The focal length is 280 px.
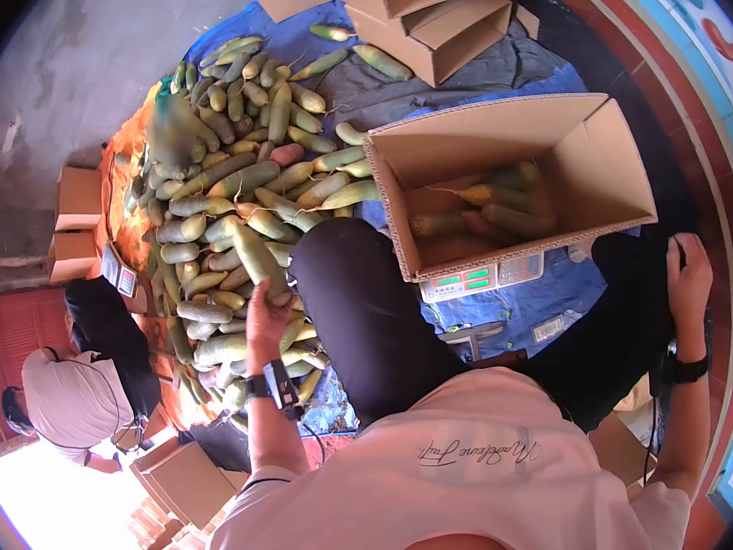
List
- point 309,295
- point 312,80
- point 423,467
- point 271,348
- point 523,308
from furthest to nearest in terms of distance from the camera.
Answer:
1. point 312,80
2. point 523,308
3. point 271,348
4. point 309,295
5. point 423,467

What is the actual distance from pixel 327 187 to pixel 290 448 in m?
0.596

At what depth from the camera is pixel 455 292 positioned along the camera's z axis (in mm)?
683

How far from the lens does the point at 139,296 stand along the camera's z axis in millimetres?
941

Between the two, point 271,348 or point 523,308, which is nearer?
point 271,348

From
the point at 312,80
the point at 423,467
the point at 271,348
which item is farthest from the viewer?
the point at 312,80

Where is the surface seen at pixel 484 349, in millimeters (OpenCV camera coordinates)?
(318, 202, 696)

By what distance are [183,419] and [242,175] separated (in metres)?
1.186

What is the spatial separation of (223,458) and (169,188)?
1151 mm

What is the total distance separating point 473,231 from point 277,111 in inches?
24.85

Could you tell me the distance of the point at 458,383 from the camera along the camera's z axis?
351 millimetres

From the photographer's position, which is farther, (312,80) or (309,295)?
(312,80)

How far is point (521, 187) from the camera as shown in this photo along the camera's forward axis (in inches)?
19.50

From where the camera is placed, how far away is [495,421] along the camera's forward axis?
0.236 m

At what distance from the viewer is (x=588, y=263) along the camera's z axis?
62.0cm

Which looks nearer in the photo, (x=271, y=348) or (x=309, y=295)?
(x=309, y=295)

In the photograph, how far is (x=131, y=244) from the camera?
1.005 metres

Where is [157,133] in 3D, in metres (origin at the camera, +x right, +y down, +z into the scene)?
(-0.861, -0.571, 0.808)

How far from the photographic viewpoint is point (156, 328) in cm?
98.7

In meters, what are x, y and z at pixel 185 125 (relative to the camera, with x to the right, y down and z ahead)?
(-0.608, -0.493, 0.699)

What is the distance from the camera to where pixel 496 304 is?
27.26 inches

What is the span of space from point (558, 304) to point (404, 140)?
2.072ft

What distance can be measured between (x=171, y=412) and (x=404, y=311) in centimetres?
141.5
